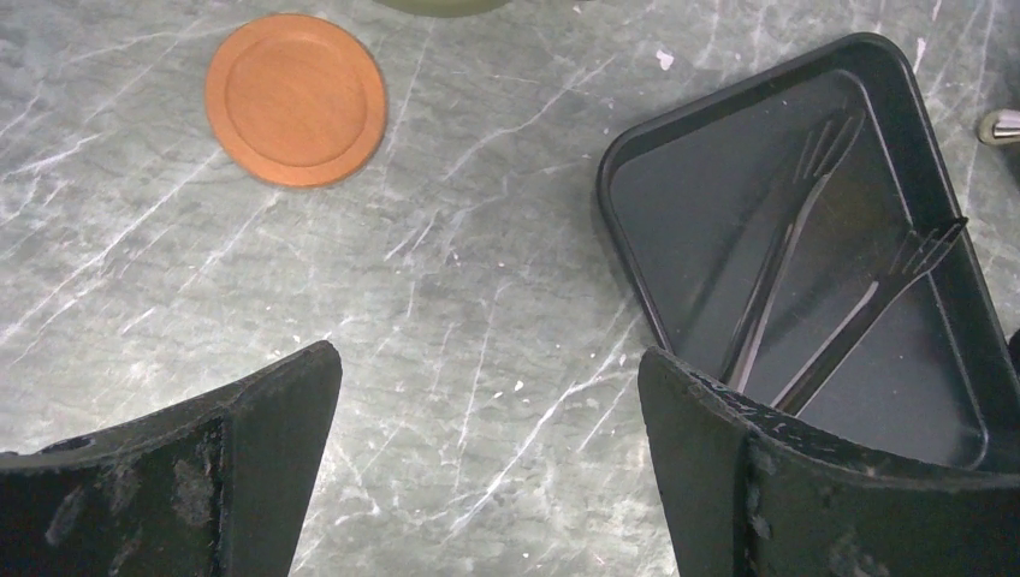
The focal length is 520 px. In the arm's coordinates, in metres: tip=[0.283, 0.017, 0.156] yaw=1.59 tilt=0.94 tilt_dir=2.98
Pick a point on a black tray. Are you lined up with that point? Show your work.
Black tray: pixel (919, 397)
Spot straight below the gripper: (435, 329)
Offset right in the image ≈ 0.351 m
Offset up in the image ≈ -0.051 m
Image right, in the arm's axes = (cos(yaw), sin(yaw)) = (cos(1.59), sin(1.59)) = (-0.019, 1.000)
Image up, in the arm's axes = (-sin(yaw), cos(yaw)) = (-1.000, -0.019)
Move = offset right × image right + offset up × image up = 0.351 × (-0.019, 1.000) + (-0.051) × (-1.000, -0.019) = (0.044, 0.352) m
Target = tip + move = (0.283, 0.017) + (0.044, 0.352) = (0.327, 0.369) m
Distance to move = √(0.044² + 0.352²) = 0.355 m
Lined up (within 0.02 m)? 0.355 ≥ 0.02, so no
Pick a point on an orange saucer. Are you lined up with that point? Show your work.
Orange saucer: pixel (295, 90)
Spot straight below the gripper: (435, 329)
Offset right in the image ≈ -0.076 m
Offset up in the image ≈ 0.126 m
Image right, in the arm's axes = (cos(yaw), sin(yaw)) = (cos(1.59), sin(1.59)) = (-0.019, 1.000)
Image up, in the arm's axes = (-sin(yaw), cos(yaw)) = (-1.000, -0.019)
Move = offset right × image right + offset up × image up = -0.076 × (-0.019, 1.000) + 0.126 × (-1.000, -0.019) = (-0.125, -0.078) m
Target = tip + move = (0.283, 0.017) + (-0.125, -0.078) = (0.158, -0.061) m
Distance to move = √((-0.125)² + (-0.078)²) = 0.147 m
Lined up (within 0.02 m)? 0.147 ≥ 0.02, so no
